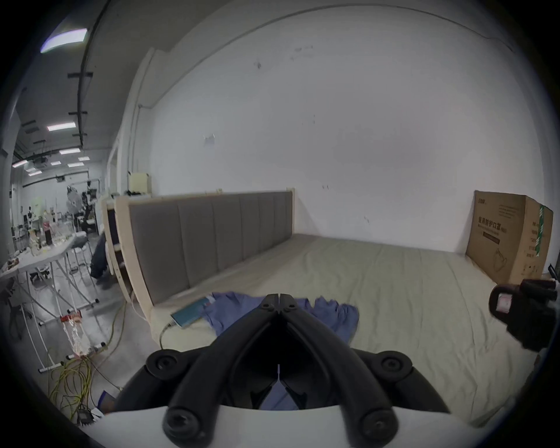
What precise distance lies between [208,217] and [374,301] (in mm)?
691

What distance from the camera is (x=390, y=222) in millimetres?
1031

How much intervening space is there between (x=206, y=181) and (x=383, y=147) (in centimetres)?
187.9

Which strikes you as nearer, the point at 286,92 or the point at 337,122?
the point at 337,122

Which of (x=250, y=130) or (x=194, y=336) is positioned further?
(x=250, y=130)

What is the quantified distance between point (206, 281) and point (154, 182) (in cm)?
333.1

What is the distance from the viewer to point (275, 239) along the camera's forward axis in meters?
1.110

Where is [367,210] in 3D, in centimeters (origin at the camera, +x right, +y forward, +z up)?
(63.8, 110.9, 10.5)

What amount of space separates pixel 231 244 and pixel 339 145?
103.5cm

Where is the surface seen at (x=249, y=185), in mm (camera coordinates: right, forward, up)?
(-301, 1570, 382)

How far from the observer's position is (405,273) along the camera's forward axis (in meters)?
0.626

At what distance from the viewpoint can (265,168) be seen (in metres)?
1.450

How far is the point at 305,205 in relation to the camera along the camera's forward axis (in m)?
1.338

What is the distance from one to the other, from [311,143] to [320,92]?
484 mm

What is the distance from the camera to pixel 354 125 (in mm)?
1022

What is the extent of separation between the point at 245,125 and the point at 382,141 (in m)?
1.273

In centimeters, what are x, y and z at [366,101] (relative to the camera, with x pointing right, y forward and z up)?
(65.8, 91.8, 94.4)

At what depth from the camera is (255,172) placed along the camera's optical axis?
1.513m

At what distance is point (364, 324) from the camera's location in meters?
0.380

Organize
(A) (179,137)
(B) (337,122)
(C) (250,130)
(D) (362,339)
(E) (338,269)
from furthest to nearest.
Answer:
(A) (179,137) > (C) (250,130) > (B) (337,122) > (E) (338,269) > (D) (362,339)

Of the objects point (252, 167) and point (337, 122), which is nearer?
point (337, 122)

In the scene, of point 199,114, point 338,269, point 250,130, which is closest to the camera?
point 338,269

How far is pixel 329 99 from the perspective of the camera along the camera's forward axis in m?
1.054
